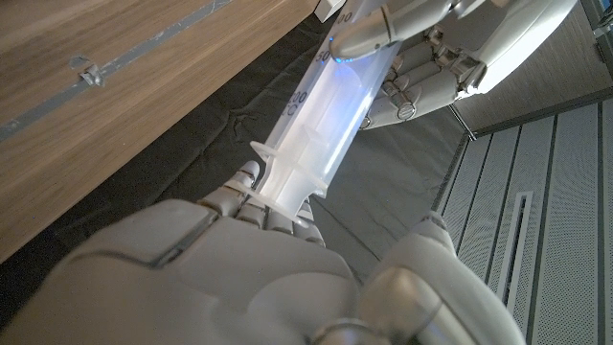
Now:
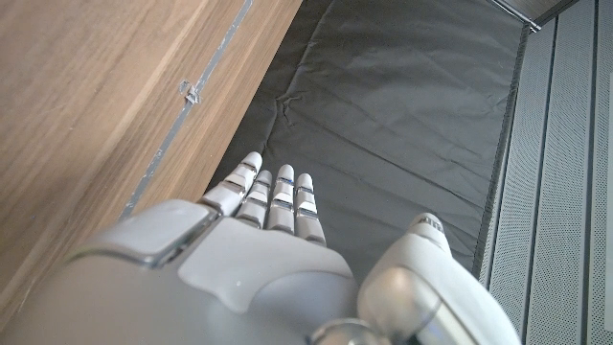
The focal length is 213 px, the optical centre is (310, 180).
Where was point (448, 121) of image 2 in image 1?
[388, 189]
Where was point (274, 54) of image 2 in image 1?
[243, 67]
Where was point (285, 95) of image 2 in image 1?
[242, 110]
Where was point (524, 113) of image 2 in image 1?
[455, 201]
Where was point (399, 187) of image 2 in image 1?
[329, 237]
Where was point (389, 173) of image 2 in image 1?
[322, 221]
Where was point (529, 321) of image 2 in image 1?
out of view
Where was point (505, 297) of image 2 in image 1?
out of view
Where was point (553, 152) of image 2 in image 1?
[467, 242]
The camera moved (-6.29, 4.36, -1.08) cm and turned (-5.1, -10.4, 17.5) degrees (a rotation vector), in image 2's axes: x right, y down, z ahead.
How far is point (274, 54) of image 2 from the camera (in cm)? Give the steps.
Match in image 1: (243, 67)
Lens distortion: small, but non-square pixels can throw off triangulation
Depth ≈ 60.3 cm
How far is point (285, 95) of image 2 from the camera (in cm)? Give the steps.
Match in image 1: (242, 110)
Lens distortion: small, but non-square pixels can throw off triangulation
Depth ≈ 60.5 cm
